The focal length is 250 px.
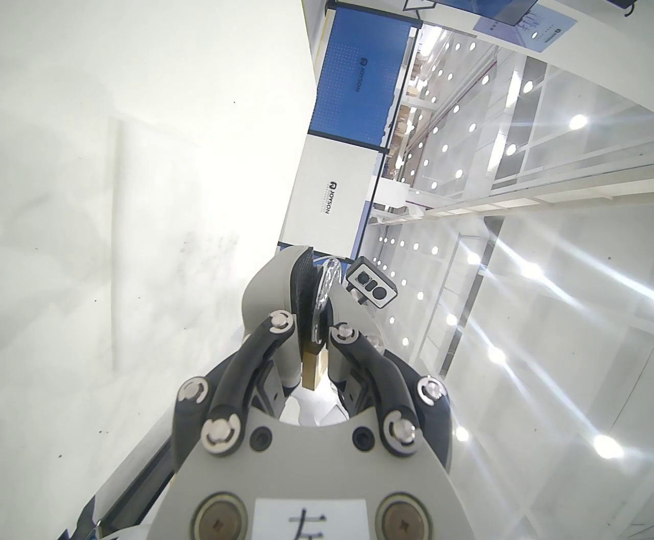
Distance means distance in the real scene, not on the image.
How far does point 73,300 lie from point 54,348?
0.03 meters

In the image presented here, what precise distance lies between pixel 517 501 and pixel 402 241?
572.2cm

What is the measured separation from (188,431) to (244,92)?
31.5cm

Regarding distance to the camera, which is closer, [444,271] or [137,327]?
[137,327]

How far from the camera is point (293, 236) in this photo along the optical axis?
3188 millimetres

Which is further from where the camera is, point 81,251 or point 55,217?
point 81,251

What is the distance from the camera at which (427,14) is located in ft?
7.48

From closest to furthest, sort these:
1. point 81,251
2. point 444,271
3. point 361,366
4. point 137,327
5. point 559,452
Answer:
point 361,366, point 81,251, point 137,327, point 559,452, point 444,271

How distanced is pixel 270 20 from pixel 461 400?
19.471 feet

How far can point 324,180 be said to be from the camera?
2.95 m

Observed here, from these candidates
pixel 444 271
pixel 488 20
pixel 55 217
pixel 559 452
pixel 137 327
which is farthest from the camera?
pixel 444 271

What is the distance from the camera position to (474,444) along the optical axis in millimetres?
4238

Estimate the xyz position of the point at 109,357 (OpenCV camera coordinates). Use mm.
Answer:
(-167, 69, 187)

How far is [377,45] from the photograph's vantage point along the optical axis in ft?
8.20

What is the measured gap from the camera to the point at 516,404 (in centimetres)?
377.8

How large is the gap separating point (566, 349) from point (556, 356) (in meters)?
0.18

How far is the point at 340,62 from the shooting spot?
2.58 meters

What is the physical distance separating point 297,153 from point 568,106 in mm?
5418

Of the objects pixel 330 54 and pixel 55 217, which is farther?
pixel 330 54

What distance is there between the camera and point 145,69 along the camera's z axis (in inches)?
5.48

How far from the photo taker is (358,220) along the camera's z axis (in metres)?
3.02

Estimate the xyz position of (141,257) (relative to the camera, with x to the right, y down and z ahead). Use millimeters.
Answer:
(-140, -10, 191)

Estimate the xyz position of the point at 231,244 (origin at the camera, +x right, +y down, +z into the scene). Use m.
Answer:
(-0.127, -0.039, 0.362)
